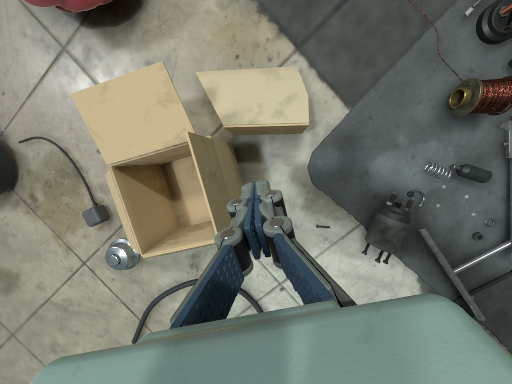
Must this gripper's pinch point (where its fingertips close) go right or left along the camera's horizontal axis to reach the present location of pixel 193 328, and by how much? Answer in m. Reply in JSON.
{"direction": "left", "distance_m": 0.018}

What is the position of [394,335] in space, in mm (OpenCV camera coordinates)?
(24, 24, 35)

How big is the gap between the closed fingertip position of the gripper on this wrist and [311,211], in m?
0.228

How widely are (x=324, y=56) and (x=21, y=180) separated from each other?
64.1 cm

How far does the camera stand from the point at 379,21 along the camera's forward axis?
0.315m

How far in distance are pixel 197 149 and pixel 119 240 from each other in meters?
0.345

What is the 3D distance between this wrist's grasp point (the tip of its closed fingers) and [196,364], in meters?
0.134

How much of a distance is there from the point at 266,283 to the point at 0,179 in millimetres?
563

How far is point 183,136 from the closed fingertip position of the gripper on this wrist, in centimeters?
14.3

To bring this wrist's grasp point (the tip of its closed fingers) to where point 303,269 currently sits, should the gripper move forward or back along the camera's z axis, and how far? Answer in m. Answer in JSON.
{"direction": "back", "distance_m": 0.094}

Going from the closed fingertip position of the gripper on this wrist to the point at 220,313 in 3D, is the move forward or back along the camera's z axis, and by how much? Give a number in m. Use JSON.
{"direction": "back", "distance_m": 0.080}

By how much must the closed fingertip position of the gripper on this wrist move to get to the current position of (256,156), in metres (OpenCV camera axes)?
(-0.001, -0.073, 0.197)

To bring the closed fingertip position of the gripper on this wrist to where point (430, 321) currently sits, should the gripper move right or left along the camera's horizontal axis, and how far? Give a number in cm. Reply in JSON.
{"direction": "right", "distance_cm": 2.8}

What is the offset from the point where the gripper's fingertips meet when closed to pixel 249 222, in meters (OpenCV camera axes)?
(-0.006, 0.009, -0.051)

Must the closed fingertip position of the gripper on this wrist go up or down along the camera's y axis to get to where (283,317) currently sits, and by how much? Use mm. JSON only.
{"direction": "down", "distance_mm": 21}

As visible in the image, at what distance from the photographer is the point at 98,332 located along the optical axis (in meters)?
0.469

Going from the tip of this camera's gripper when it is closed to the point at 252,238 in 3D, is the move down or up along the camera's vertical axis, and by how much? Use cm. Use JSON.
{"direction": "down", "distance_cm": 1.8}

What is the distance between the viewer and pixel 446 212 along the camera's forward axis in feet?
1.130

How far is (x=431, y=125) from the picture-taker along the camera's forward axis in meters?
0.326

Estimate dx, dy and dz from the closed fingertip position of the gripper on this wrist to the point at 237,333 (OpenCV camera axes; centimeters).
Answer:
(-0.6, 2.1, -12.8)
